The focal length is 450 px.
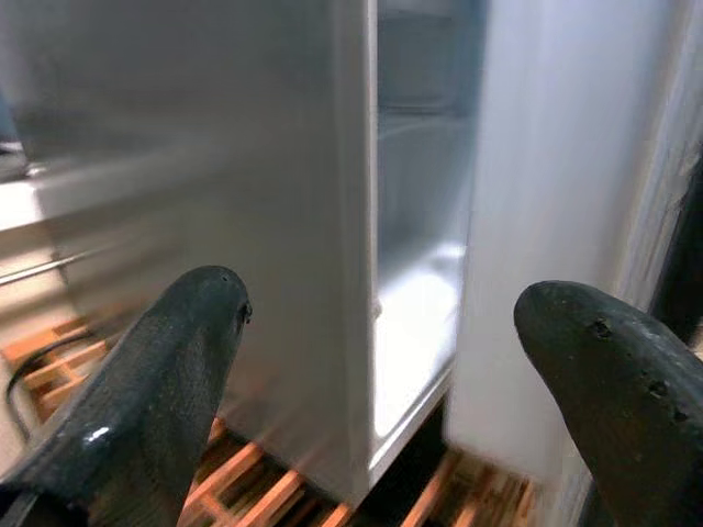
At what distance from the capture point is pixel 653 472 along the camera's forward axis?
0.064 metres

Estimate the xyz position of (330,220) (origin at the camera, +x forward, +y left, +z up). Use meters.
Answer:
(0.222, 0.009, 0.021)

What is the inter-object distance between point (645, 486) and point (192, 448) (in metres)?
0.071

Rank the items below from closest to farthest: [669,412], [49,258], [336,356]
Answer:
[669,412]
[336,356]
[49,258]

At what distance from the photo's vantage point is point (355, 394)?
0.265m

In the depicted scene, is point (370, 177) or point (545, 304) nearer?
point (545, 304)

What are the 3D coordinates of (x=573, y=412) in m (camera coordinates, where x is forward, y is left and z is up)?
(0.082, -0.042, -0.028)

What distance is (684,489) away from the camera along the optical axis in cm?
6.0

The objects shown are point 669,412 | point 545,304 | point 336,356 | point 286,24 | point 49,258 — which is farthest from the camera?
point 49,258

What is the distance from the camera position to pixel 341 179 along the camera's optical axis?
8.25 inches

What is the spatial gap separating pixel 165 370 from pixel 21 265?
0.545 m

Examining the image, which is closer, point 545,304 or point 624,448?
point 624,448

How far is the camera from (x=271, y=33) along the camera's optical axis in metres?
0.198

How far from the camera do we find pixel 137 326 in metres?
0.069

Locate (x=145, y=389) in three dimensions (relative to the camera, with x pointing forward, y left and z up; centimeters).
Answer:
(5.9, 2.7, -1.7)

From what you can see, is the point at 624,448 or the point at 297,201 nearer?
the point at 624,448

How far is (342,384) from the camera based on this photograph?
0.266m

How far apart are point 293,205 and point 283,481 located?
225 mm

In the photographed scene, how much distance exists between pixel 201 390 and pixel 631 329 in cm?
7.2

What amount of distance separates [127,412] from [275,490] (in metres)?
0.320

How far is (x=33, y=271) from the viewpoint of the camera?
49.6 centimetres

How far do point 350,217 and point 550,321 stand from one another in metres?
0.138

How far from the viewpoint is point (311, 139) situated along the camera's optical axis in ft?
0.689
